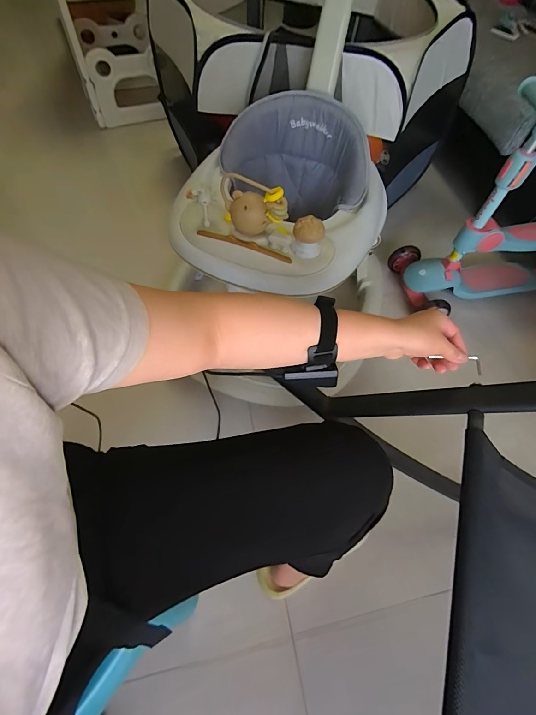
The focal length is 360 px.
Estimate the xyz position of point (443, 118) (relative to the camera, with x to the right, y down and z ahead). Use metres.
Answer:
(0.584, -0.799, 1.153)

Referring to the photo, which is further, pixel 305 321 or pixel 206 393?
pixel 206 393

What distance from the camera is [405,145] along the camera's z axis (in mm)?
1055

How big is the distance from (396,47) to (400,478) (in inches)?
39.32

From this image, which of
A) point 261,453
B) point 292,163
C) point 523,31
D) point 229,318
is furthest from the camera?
point 523,31

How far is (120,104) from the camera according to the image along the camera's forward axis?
1468 mm

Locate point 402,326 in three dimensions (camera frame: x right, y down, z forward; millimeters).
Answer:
(161, -38, 426)

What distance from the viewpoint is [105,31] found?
1.46m

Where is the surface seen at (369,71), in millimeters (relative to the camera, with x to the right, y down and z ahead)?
(241, -680, 816)

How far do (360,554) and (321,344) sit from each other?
0.60 m

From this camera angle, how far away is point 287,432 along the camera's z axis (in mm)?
472

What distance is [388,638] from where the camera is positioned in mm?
714

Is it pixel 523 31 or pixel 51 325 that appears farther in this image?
pixel 523 31

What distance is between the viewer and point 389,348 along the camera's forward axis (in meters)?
0.43

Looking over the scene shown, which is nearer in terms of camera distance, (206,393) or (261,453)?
(261,453)

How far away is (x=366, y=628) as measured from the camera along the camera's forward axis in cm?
72.8

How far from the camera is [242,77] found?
33.03 inches

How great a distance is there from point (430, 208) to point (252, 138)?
2.810 ft

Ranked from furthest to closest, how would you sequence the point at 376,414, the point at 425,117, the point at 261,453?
the point at 425,117, the point at 376,414, the point at 261,453

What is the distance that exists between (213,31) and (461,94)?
0.84m

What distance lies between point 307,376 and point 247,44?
2.686ft

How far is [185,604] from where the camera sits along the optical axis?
722 mm

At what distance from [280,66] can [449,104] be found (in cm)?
66.6
